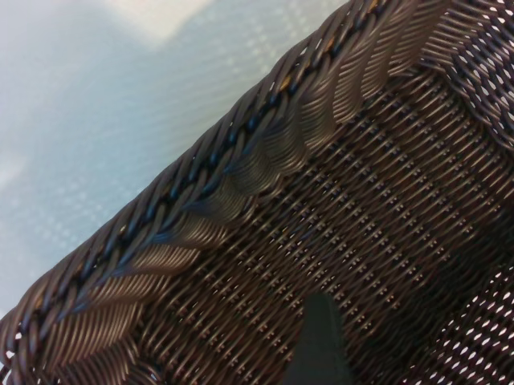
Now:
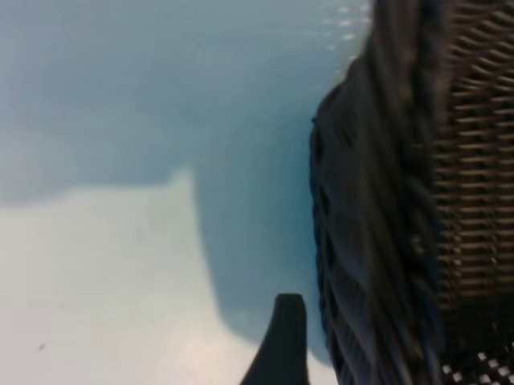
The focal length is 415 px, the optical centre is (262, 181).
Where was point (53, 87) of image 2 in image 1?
[137, 63]
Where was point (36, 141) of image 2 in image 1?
[135, 95]
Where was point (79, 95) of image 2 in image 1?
[150, 64]
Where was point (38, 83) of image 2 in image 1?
[129, 63]
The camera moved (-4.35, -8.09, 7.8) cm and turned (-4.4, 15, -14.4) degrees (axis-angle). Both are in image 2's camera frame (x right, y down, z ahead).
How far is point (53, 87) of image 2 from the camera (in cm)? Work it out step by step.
Match in image 1: (137, 63)
Lens distortion: small
Corrected for the turn = (137, 63) rotated by (4.4, -15, 14.4) degrees = (45, -35)
Shift in y = -35 - 87 = -122 px
Pixels from centre = -35 - 181 = -216 px
Depth = (focal length · move down - pixels from centre · move ahead) / shift = (415 · (-8.09) - (-216) · 7.8) / (-122) = (-3357.35 - (-1684.8)) / (-122) = -1672.55 / (-122) = 13.7 cm
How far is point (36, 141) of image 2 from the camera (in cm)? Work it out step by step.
Match in image 1: (135, 95)
Lens distortion: small
Corrected for the turn = (135, 95) rotated by (4.4, -15, 14.4) degrees = (34, 0)
Shift in y = 0 - 141 = -141 px
Pixels from centre = 0 - 181 = -181 px
Depth = (focal length · move down - pixels from centre · move ahead) / shift = (415 · (-8.09) - (-181) · 7.8) / (-141) = (-3357.35 - (-1411.8)) / (-141) = -1945.55 / (-141) = 13.8 cm
